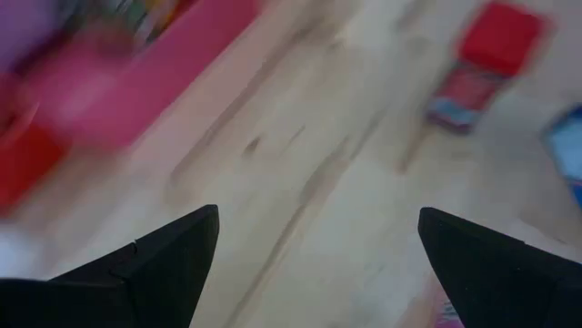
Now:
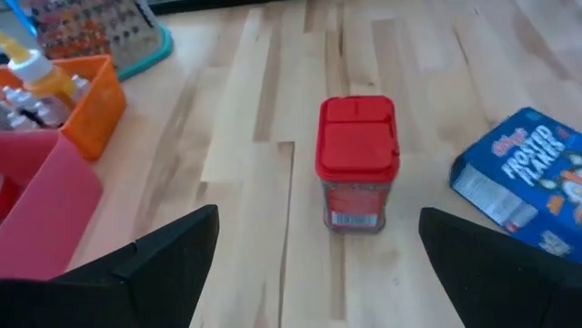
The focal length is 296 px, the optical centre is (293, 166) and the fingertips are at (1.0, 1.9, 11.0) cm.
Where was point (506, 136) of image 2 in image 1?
out of view
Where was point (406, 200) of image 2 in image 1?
[494, 131]
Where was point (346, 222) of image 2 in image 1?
[444, 111]
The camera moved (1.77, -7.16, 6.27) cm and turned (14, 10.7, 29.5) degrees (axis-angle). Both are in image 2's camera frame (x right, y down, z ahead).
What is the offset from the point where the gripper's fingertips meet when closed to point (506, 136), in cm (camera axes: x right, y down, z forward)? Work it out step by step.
Match in image 1: out of view, so can't triangulate
Estimated depth ~ 20.9 cm
Right of the camera ~ 15.2 cm
Down from the camera ~ -2.2 cm
From the fingertips = (right, down, depth) - fingertips = (15.2, -2.2, 20.9) - (1.0, 1.9, 11.0) = (14.2, -4.1, 9.9) cm
If I closed now, would that point be between the fingertips? no
